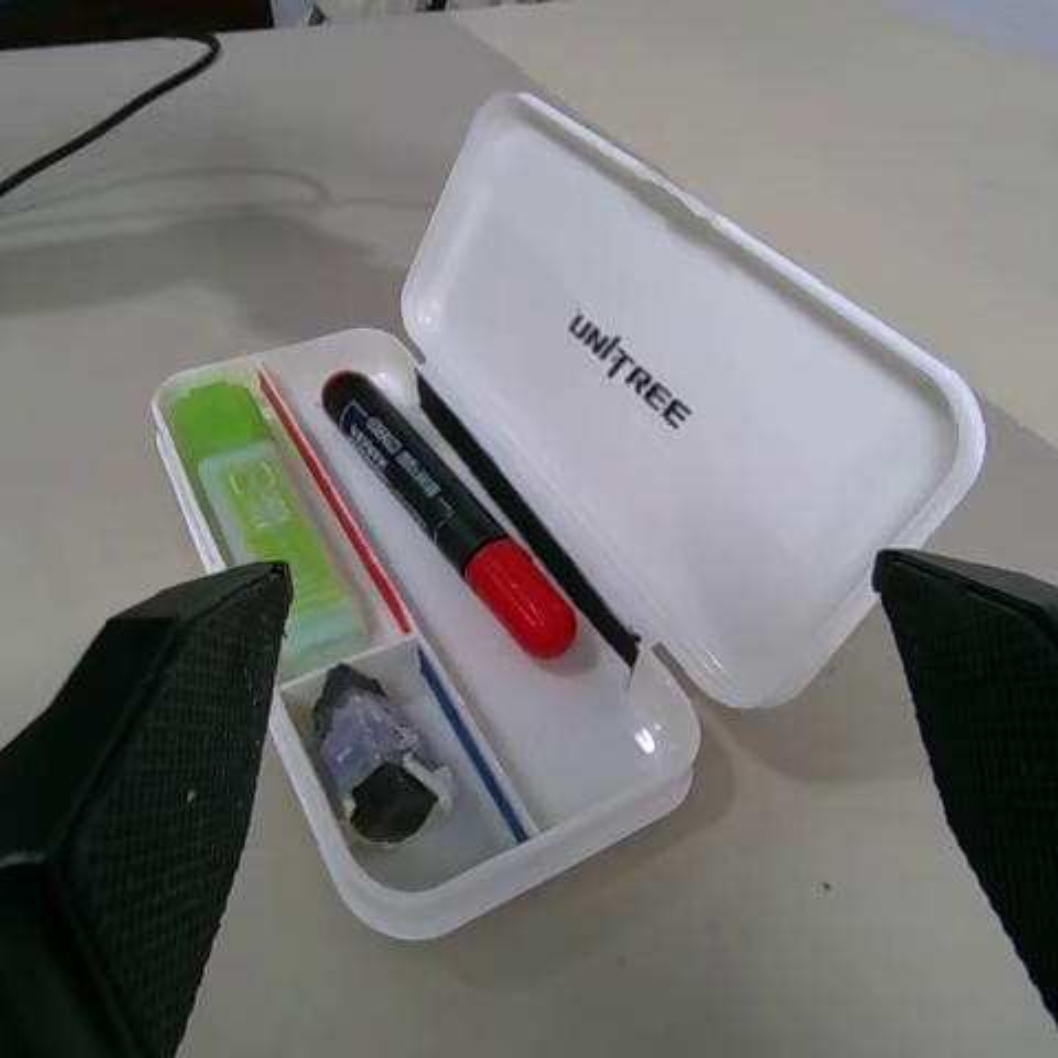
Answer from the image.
Q: Compare the lid at (x=717, y=430) with the lime-green marker at (x=223, y=435): which one is closer to the camera? Use a full sentence.
A: Between the lid at (x=717, y=430) and the lime-green marker at (x=223, y=435), the one more in the foreground is the lid.
Q: Find the depth of the red marker at (x=488, y=556). Roughly is fine. Use a full sentence.
A: The z-distance from the camera to the red marker at (x=488, y=556) is 23 cm.
Q: If you stretched a string from the lime-green marker at (x=223, y=435) straight to the red marker at (x=488, y=556), how long would it be? Roughly is fine. Use a full sentence.
A: The vector from the lime-green marker at (x=223, y=435) to the red marker at (x=488, y=556) has a length of 10 cm.
